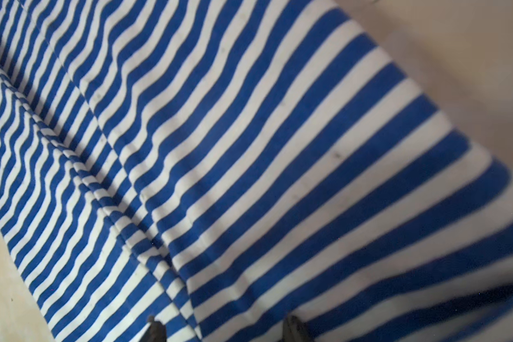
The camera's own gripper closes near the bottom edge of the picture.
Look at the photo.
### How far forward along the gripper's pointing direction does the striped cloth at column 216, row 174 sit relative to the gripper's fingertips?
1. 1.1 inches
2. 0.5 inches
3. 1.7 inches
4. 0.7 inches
1.

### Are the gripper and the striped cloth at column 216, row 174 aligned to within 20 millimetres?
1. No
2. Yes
1.

